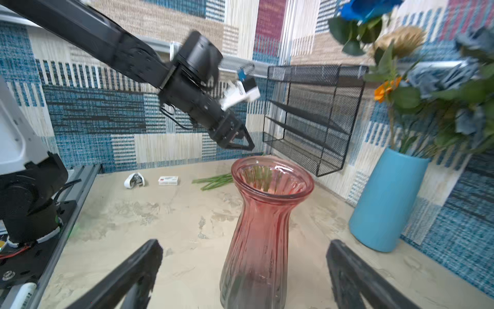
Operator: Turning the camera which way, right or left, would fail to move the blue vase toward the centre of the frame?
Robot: Left
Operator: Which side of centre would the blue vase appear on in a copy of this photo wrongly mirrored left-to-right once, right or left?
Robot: Left
